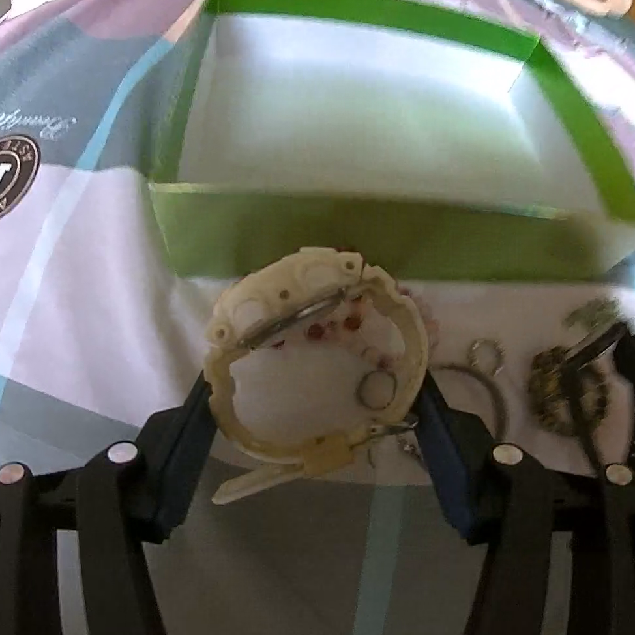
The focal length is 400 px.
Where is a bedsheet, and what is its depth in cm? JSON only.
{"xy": [32, 334], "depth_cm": 16.4}
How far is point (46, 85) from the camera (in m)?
0.24
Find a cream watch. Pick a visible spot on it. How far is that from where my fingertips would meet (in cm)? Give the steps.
Where the fingertips would meet: at (312, 379), depth ≈ 13.1 cm
Cream watch: at (300, 287), depth ≈ 9.9 cm
Ahead = object depth − fingertip depth = 9.9 − 13.1 = -3.2 cm
Right of the fingertips ≈ -0.3 cm
Down from the fingertips ≈ -3.2 cm
Total distance = √(ahead² + right² + down²) = √((-3.2)² + (-0.3)² + (-3.2)²) = 4.5 cm
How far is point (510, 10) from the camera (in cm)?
46.2
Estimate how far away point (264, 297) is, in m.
0.10
